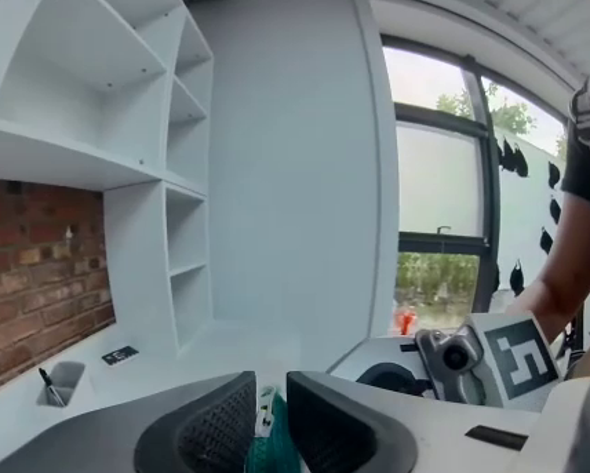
Prompt: How much further from the camera does the spot at pixel [350, 174] appear to be than the spot at pixel [199, 304], in cm?
Response: 18.2

Prompt: Can you tell how far the spot at pixel [277, 208] is from the camera, in cm?
Response: 86.1

Prompt: please estimate depth for the spot at pixel [113, 377]
(Unit: cm)
Response: 33.3

